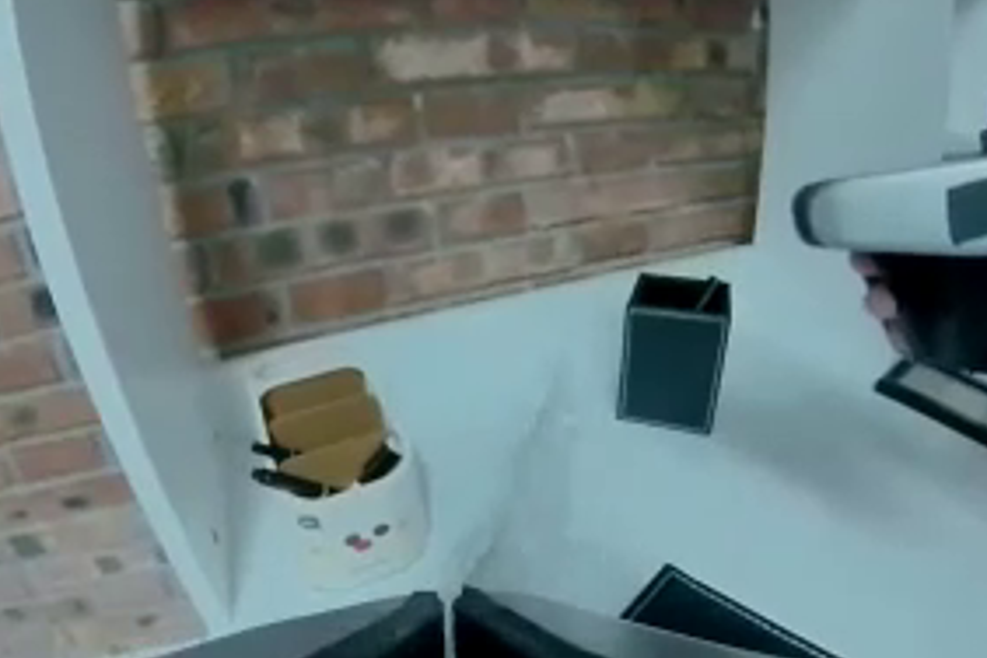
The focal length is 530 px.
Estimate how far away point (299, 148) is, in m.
0.490
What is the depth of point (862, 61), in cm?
41.6
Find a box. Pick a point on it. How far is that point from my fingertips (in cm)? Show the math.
Where the fingertips would meet: at (458, 573), depth ~ 11.0 cm
Box: at (677, 320), depth ~ 40.3 cm
Forward = object depth - fingertip depth = 40.3 - 11.0 = 29.3 cm
Right of the fingertips ~ 19.8 cm
Down from the fingertips ~ -6.1 cm
Straight-line distance = sqrt(forward**2 + right**2 + down**2) = sqrt(29.3**2 + 19.8**2 + (-6.1)**2) = 35.9 cm
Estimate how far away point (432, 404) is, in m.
0.517
